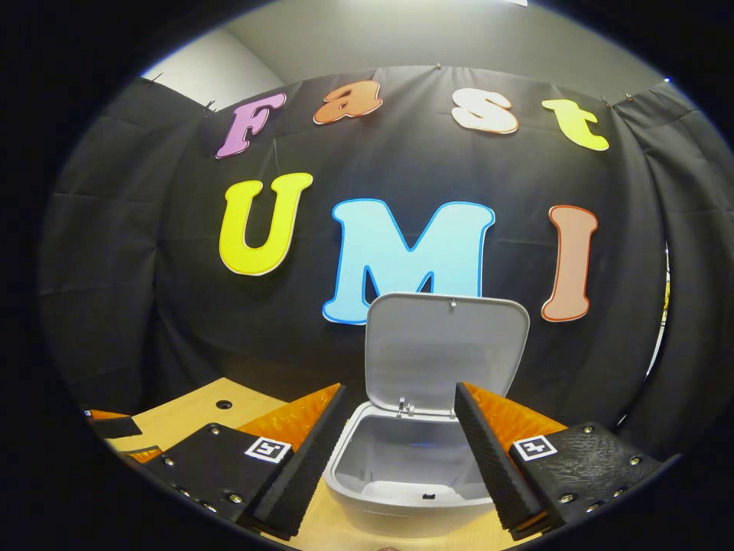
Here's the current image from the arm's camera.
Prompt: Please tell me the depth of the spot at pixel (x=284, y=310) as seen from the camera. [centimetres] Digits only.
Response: 56.7

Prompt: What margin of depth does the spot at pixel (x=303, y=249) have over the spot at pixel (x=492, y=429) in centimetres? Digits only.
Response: 47.2

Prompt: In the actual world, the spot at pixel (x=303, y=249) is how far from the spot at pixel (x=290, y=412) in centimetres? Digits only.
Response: 47.9

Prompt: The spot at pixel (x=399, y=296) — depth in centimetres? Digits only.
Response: 25.6

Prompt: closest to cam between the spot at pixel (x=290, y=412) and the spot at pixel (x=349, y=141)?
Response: spot at pixel (x=290, y=412)

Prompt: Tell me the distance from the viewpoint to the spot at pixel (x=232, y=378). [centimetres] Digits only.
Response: 66.9

